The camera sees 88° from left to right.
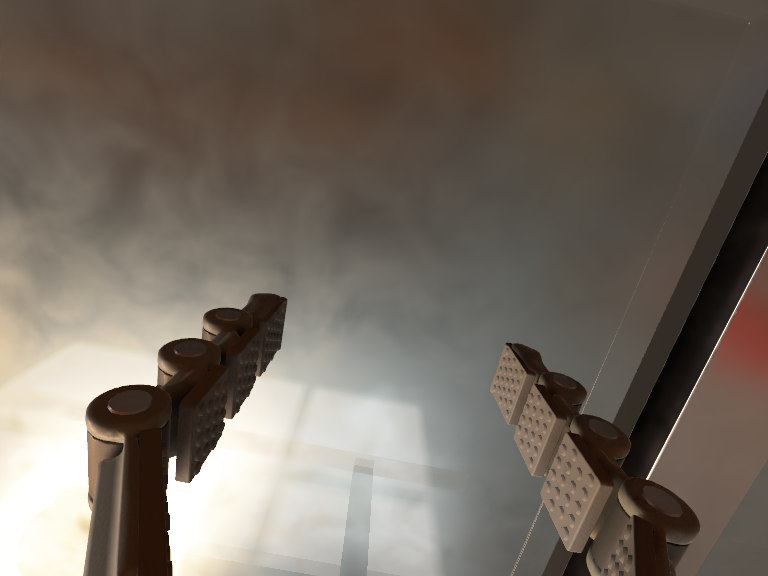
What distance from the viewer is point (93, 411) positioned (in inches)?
3.01

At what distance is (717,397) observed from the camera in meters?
0.320

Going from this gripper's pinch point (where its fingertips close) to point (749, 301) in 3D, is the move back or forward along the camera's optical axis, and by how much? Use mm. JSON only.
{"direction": "forward", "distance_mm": 147}

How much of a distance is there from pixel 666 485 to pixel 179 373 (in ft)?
1.376

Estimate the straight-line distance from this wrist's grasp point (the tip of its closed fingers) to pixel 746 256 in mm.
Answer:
312

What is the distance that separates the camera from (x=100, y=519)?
6.4cm

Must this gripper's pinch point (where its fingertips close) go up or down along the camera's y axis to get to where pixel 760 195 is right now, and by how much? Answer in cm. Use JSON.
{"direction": "up", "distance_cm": 9.6}

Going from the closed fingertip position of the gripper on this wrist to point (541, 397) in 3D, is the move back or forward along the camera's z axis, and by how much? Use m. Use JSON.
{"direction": "back", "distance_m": 0.025}

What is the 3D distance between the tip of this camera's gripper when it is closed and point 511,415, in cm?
4.7

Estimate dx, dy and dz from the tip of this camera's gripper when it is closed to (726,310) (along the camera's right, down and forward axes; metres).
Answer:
(0.260, -0.009, 0.157)

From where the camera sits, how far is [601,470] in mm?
93

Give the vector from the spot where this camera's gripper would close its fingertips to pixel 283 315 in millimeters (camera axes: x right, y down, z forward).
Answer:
(-41, -16, 4)

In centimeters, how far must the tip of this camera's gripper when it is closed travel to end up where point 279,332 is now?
4.5

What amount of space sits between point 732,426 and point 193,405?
0.419m

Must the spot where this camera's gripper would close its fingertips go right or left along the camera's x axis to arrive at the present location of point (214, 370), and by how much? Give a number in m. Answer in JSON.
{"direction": "left", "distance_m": 0.045}

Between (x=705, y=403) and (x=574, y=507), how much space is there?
315mm

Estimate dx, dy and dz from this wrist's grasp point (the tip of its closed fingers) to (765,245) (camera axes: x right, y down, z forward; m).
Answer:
(0.271, -0.057, 0.137)

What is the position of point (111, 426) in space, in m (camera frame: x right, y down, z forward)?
(-0.051, 0.026, 0.074)

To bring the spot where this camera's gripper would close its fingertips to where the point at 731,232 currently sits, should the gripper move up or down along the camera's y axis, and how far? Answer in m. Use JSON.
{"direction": "up", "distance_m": 0.071}

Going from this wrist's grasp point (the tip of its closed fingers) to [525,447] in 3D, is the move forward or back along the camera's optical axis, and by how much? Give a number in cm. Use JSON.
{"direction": "back", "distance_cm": 2.3}
